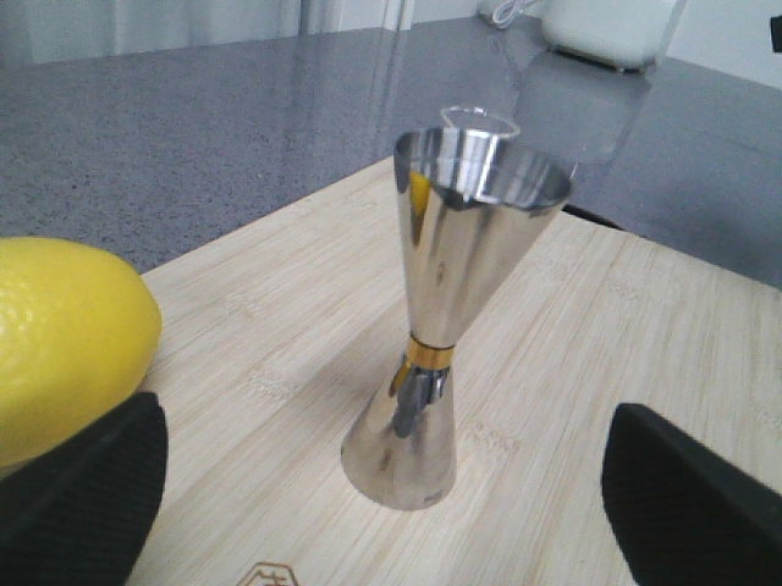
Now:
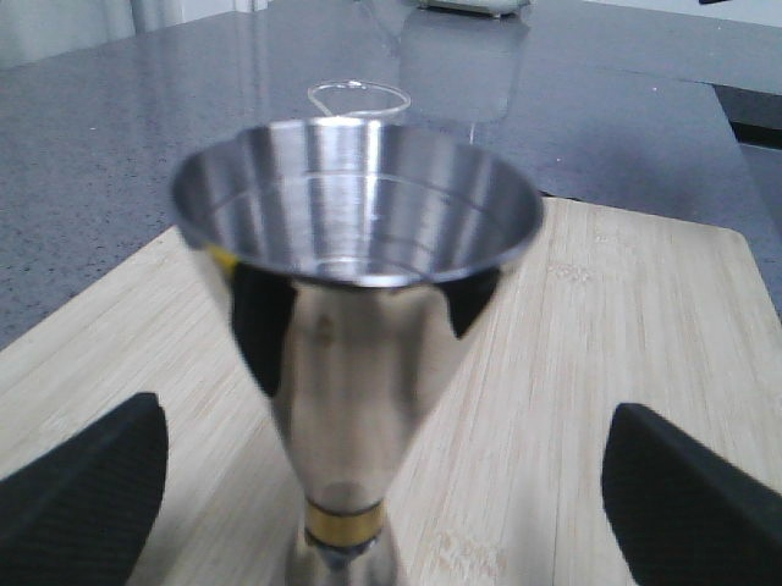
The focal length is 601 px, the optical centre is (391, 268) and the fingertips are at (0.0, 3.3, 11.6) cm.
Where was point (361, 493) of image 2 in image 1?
[443, 334]
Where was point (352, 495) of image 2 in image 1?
[437, 333]
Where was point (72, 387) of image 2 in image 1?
[246, 278]
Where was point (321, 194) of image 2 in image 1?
[458, 170]
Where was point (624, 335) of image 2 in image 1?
[652, 340]
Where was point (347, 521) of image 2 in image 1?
[431, 352]
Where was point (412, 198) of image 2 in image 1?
[505, 181]
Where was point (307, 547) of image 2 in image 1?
[405, 365]
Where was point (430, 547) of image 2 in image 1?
[469, 426]
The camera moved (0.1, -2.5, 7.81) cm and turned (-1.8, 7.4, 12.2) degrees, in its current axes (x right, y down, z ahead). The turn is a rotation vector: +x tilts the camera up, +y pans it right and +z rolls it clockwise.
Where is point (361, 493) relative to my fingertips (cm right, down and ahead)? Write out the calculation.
Same point in image 1: (443, 334)
Lens distortion: small
With the camera's turn undone = (443, 334) rotated by (1.8, -7.4, -12.2) degrees = (376, 311)
Parallax in y = 311 − 493 = -182 px
Pixels from centre = 311 − 268 = 43 px
Depth = (focal length × move down − pixels from centre × move ahead) / parallax = (601 × (-2.5) − 43 × 7.81) / (-182) = (-1502.5 − 335.83) / (-182) = -1838.33 / (-182) = 10.1 cm
Right of the camera = (x − centre x) × depth / focal length = (361 − 391) × 10.1 / 601 = -0.5 cm
Down from the camera = (y − centre y) × depth / focal length = (493 − 268) × 10.1 / 601 = 3.8 cm
Offset = (right, down, depth) − fingertips = (-0.5, 3.8, 10.1) − (0.0, 3.3, 11.6) = (-0.5, 0.5, -1.5) cm
Would the fingertips close on that exact spot? yes
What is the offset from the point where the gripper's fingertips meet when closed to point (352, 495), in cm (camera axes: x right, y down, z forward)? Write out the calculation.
Same point in image 1: (437, 333)
Lens distortion: small
With the camera's turn undone = (437, 333) rotated by (1.8, -7.4, -12.2) degrees = (370, 311)
Parallax in y = 311 − 495 = -184 px
Pixels from centre = 311 − 268 = 43 px
Depth = (focal length × move down − pixels from centre × move ahead) / parallax = (601 × (-2.5) − 43 × 7.81) / (-184) = (-1502.5 − 335.83) / (-184) = -1838.33 / (-184) = 10.0 cm
Right of the camera = (x − centre x) × depth / focal length = (352 − 391) × 10.0 / 601 = -0.6 cm
Down from the camera = (y − centre y) × depth / focal length = (495 − 268) × 10.0 / 601 = 3.8 cm
Offset = (right, down, depth) − fingertips = (-0.6, 3.8, 10.0) − (0.0, 3.3, 11.6) = (-0.6, 0.5, -1.6) cm
Would the fingertips close on that exact spot? yes
